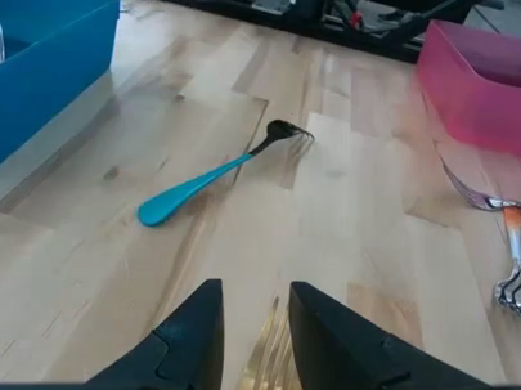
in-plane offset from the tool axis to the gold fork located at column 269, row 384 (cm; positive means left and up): [-1.3, -8.0]
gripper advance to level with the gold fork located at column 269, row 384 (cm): 6.0
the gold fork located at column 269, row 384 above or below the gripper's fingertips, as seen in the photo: below
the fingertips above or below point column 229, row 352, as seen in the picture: above
